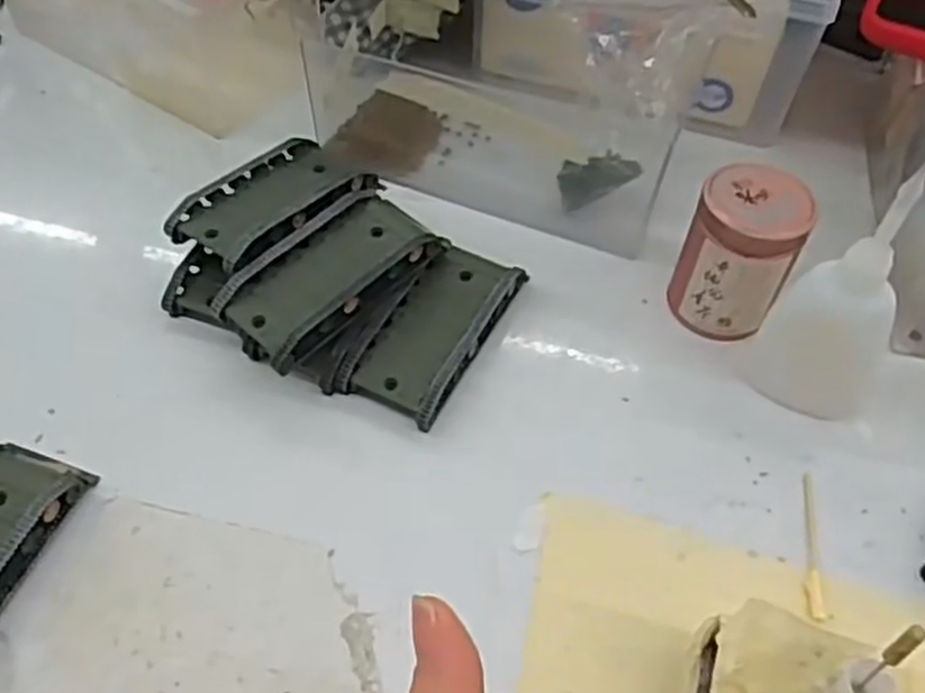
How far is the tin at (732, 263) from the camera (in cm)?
36.3
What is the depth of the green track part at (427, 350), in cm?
36.6
